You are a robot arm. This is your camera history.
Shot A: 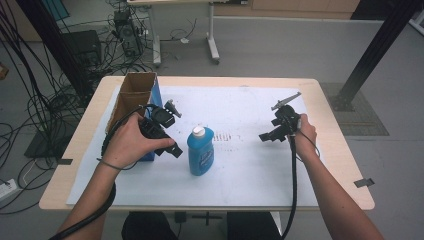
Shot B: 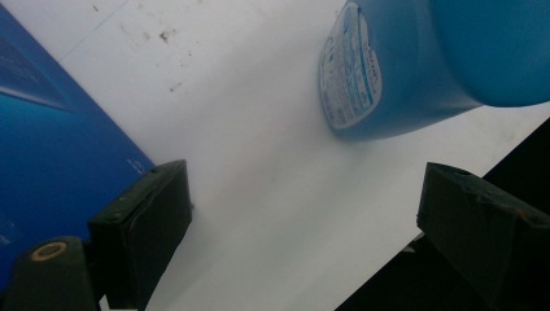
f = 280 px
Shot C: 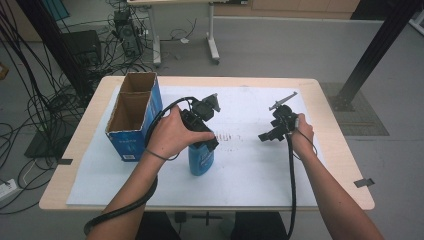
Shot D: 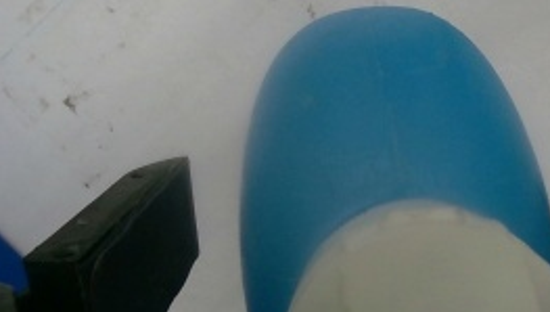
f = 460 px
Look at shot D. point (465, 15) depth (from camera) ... 21.8 cm
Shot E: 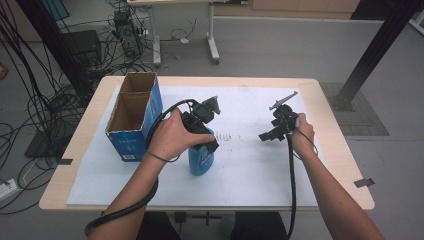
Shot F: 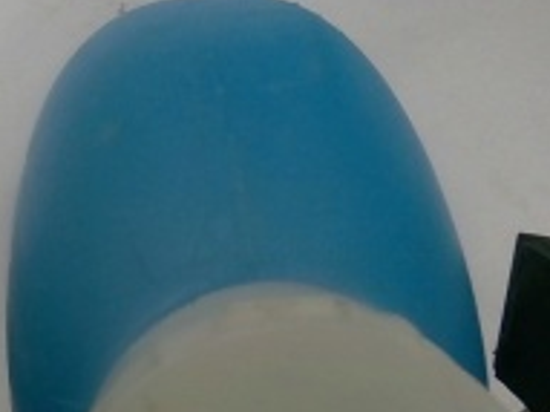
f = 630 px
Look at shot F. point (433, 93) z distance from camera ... 23.9 cm
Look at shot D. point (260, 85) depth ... 23.6 cm
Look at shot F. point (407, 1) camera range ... 23.6 cm
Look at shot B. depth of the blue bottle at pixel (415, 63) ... 8.7 cm
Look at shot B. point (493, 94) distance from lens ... 7.3 cm
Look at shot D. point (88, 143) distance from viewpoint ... 25.0 cm
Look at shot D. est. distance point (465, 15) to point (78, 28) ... 19.8 cm
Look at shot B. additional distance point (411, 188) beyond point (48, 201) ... 12.4 cm
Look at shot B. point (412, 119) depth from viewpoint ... 11.8 cm
